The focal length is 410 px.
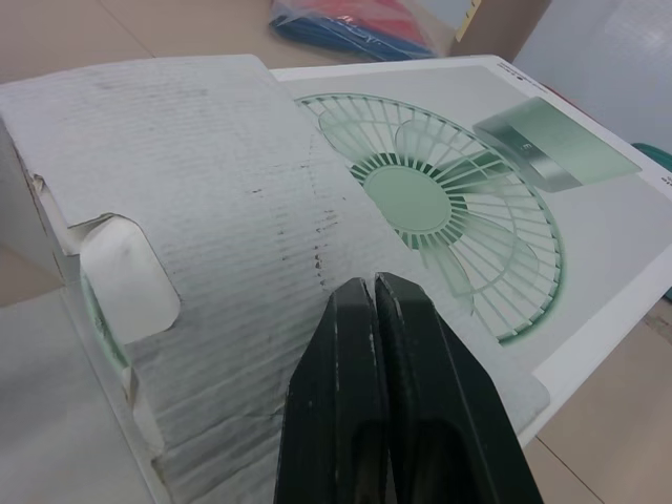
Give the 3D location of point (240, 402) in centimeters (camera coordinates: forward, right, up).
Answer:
(8.3, -2.0, -3.0)

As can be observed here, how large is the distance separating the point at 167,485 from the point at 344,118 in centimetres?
12.6

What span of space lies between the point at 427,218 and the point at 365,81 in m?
0.073

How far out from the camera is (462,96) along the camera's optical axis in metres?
0.197

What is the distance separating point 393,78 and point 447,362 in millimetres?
151

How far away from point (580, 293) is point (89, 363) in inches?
7.44

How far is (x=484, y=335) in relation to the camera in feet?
0.357

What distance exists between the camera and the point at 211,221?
0.103m

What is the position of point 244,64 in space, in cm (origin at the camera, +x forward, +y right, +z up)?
(15.0, -3.5, 7.0)

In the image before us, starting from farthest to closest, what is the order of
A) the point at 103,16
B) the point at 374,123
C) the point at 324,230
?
the point at 103,16 > the point at 374,123 > the point at 324,230

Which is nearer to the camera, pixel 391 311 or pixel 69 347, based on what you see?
pixel 391 311

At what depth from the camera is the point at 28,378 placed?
0.527ft

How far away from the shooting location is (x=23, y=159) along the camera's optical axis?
100 millimetres

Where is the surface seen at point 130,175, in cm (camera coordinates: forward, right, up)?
(10.6, -5.4, 2.1)

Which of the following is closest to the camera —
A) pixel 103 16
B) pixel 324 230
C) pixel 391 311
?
pixel 391 311

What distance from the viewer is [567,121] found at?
8.30 inches

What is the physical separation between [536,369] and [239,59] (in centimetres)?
14.4

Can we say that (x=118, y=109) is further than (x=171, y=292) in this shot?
Yes

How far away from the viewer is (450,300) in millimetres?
113

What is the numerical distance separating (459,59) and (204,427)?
22.6 cm

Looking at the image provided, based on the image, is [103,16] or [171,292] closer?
[171,292]

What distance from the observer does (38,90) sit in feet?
0.378

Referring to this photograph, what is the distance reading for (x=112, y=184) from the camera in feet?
0.337
